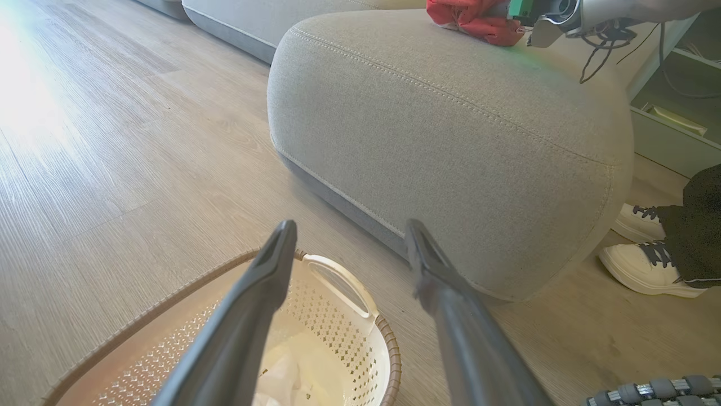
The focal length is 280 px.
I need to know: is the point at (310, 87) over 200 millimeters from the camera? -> Yep
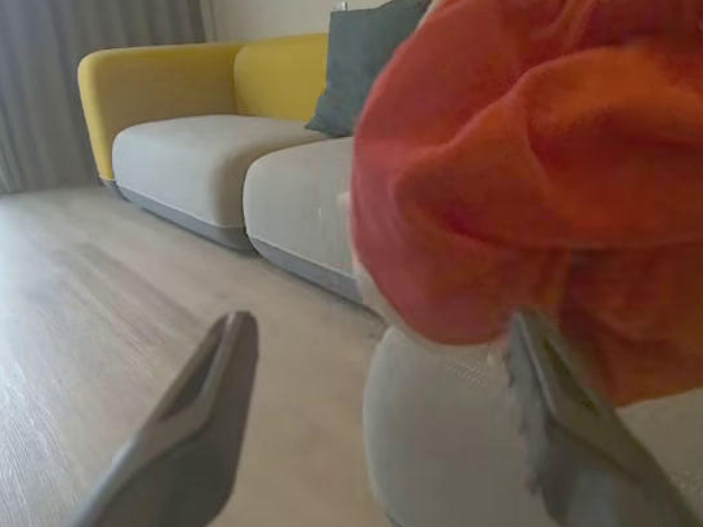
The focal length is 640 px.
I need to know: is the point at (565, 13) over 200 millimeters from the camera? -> Nope
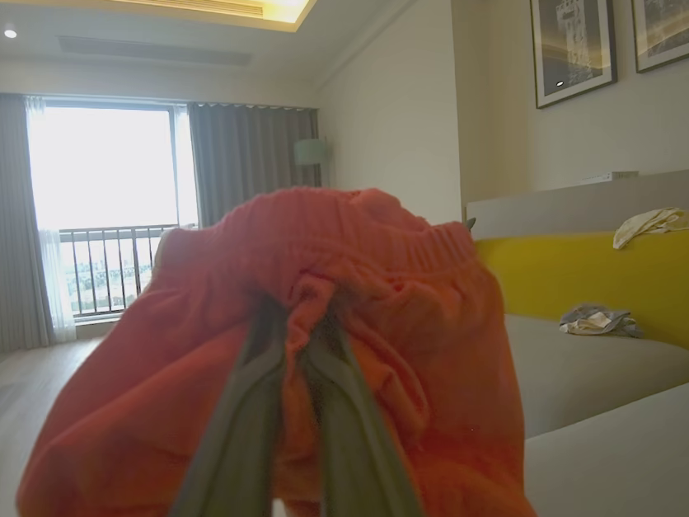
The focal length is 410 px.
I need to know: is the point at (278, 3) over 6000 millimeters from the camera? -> Nope
